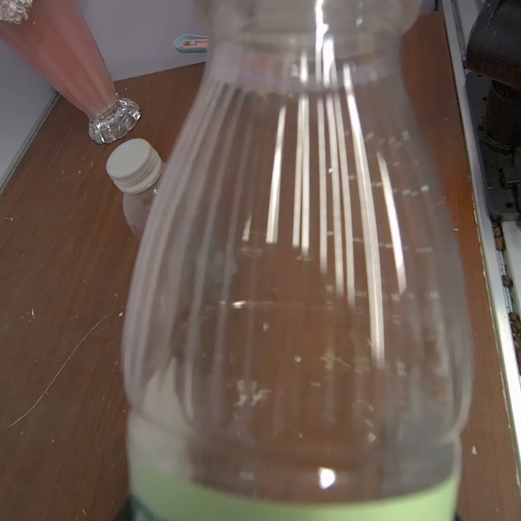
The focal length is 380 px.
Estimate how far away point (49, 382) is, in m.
0.409
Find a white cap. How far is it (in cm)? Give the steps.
Pixel: (132, 165)
Edge pixels: (112, 180), (156, 151)
Apparent size = √((156 − 112)² + (180 − 151)²) = 53 px
Real size ≈ 3.9 cm
Depth = focal length × real size / apparent size = 380 × 3.9 / 53 = 28.0 cm
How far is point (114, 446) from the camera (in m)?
0.351
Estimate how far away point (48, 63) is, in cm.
49.0
